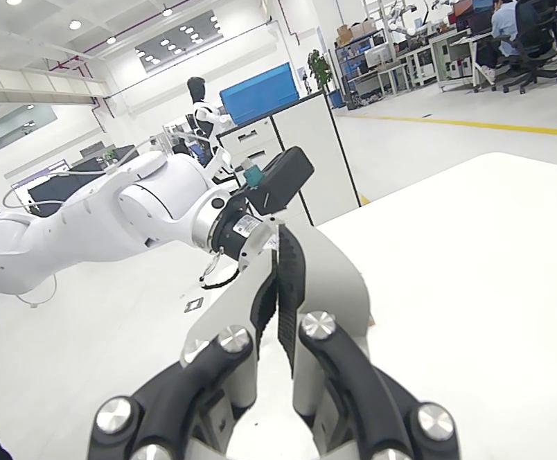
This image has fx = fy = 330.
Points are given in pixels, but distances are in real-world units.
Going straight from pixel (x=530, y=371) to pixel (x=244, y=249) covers 0.26 metres.
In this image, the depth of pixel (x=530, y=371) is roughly 0.24 metres.
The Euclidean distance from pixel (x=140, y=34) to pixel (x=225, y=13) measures 1.57 metres.
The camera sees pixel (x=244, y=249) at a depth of 0.36 metres.
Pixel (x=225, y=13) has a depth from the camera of 5.97 metres.
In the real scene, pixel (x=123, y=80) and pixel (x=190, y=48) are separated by 1.38 metres, point to point.
